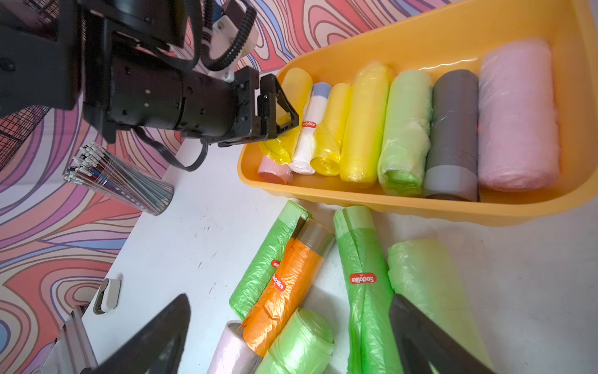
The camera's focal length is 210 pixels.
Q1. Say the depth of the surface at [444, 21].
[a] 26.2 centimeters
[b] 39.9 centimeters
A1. [a] 26.2 centimeters

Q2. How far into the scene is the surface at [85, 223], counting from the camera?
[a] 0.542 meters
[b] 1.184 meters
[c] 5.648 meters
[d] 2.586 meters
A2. [a] 0.542 meters

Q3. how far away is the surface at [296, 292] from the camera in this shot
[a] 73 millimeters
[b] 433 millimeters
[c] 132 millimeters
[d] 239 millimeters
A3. [d] 239 millimeters

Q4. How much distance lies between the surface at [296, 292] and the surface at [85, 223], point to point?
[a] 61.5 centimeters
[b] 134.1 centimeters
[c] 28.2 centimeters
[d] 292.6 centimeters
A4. [a] 61.5 centimeters

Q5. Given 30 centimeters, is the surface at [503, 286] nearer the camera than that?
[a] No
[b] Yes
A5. [b] Yes

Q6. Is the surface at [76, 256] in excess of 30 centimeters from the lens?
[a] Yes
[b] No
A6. [a] Yes

